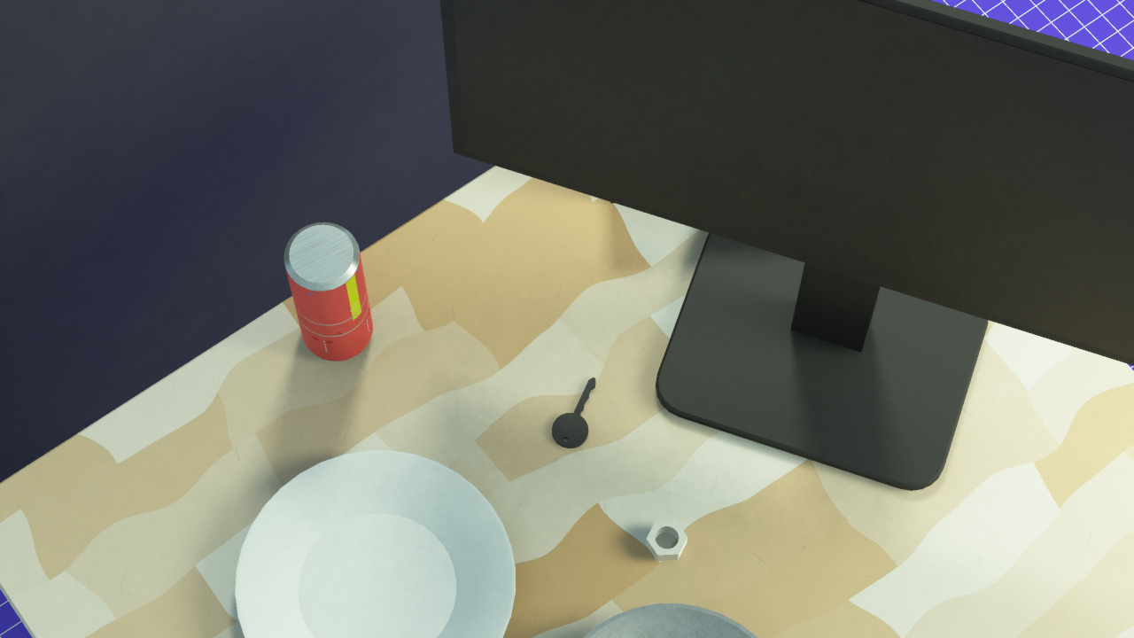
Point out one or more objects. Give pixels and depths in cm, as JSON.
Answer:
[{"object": "nut", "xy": [666, 552], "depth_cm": 171.7}, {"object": "key", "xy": [573, 423], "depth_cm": 176.9}]

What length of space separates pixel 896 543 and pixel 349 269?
1.439 feet

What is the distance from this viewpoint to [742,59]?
1.449 m

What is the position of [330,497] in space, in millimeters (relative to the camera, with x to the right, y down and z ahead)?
(-170, 129, 1736)

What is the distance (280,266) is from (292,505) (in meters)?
0.787

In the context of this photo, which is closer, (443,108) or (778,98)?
(778,98)

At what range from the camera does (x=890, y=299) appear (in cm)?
180.2

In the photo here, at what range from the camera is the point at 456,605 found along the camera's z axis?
1710 mm

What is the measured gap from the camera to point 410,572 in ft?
5.646

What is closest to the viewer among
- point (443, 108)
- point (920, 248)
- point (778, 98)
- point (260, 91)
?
point (778, 98)

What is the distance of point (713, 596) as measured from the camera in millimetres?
1718

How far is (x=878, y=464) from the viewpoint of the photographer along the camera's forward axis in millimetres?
1749

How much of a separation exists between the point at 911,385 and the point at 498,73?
0.417m

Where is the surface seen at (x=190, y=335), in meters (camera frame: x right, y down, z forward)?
(-0.388, 0.017, 2.482)

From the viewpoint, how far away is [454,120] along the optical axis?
1.653 meters

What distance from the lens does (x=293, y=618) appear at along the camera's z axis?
1704 mm

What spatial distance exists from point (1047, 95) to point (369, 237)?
1294 mm

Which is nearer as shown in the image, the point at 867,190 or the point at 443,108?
the point at 867,190
